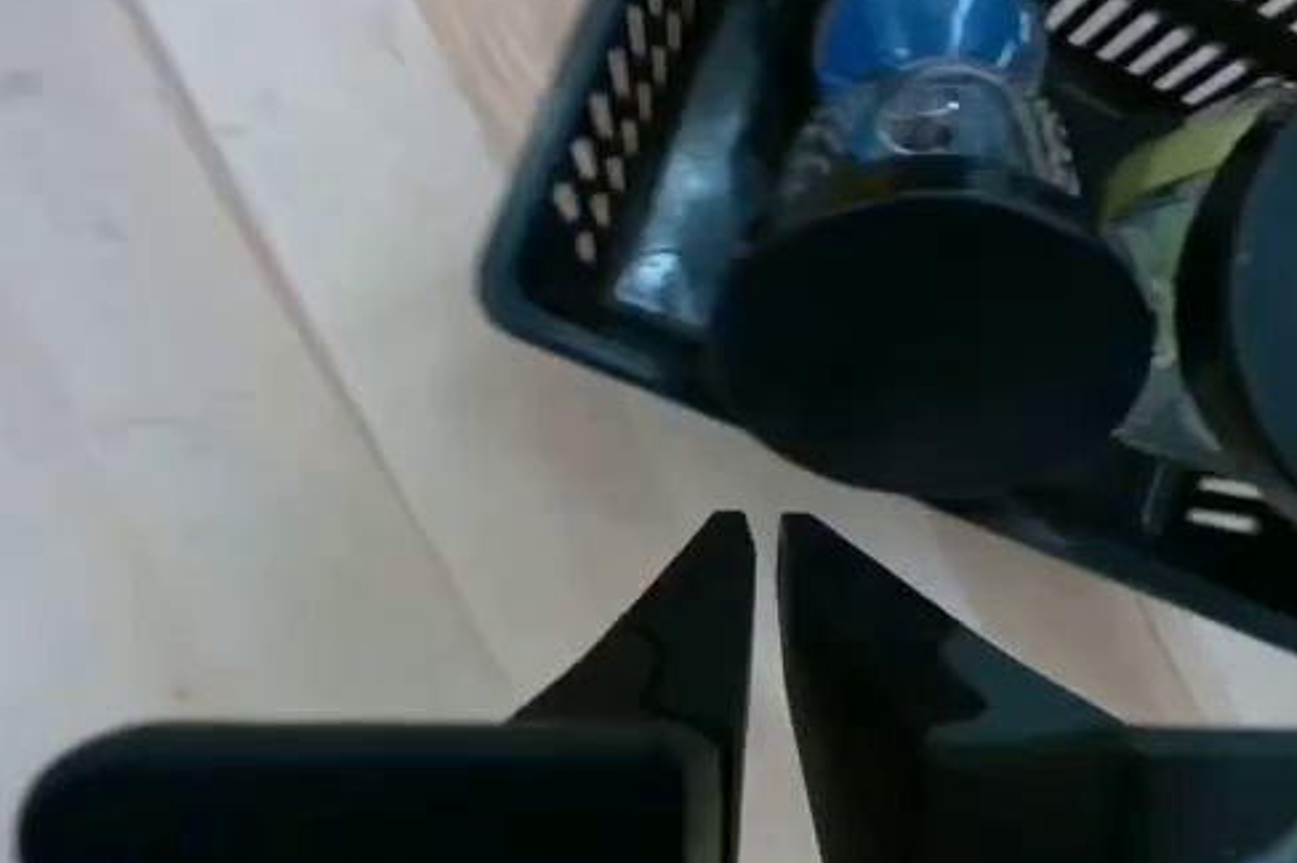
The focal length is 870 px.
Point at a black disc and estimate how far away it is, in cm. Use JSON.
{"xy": [933, 328], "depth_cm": 8.7}
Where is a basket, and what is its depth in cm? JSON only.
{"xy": [1205, 6], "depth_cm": 15.3}
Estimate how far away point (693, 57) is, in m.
0.16
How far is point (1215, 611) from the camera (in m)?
0.13
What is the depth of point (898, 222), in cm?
8.1
